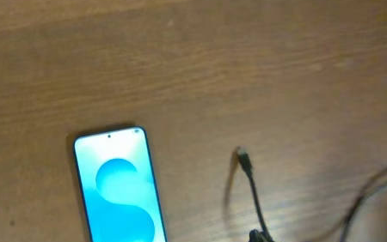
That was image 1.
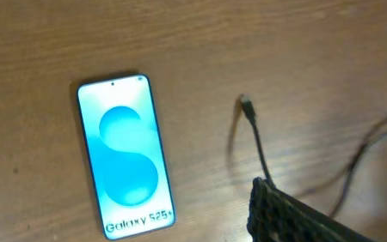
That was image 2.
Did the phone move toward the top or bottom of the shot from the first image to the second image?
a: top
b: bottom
a: top
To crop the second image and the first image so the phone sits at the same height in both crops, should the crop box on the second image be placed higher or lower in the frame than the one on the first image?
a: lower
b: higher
b: higher
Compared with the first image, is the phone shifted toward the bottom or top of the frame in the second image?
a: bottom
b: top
b: top
